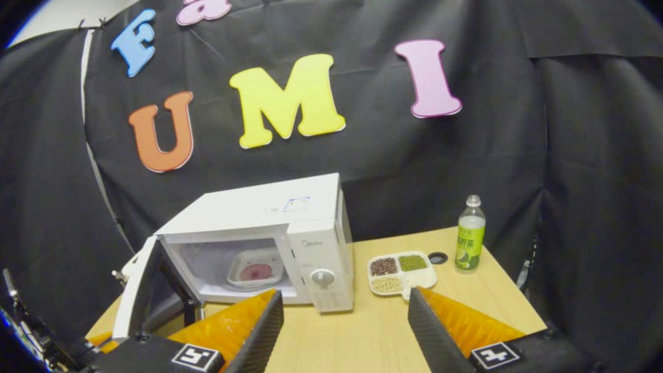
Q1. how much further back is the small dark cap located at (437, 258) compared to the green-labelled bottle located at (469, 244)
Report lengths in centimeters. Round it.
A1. 13

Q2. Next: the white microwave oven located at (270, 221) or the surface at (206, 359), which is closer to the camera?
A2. surface at (206, 359)

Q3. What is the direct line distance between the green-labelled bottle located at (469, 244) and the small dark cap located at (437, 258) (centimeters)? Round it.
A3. 15

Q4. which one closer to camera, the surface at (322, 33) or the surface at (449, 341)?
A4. surface at (449, 341)

